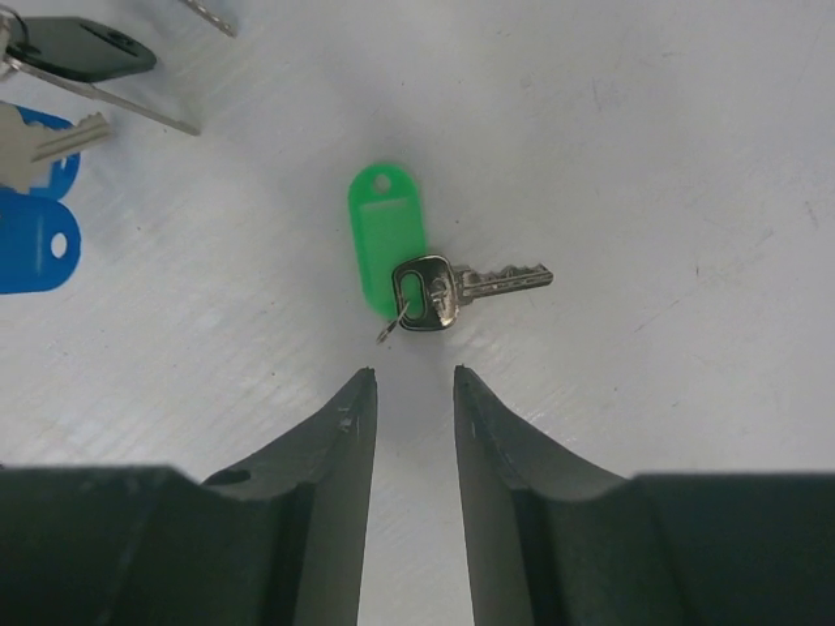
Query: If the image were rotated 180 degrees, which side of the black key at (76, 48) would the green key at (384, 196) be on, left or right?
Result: left
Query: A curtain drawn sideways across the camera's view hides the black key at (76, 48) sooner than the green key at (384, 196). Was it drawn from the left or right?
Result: left
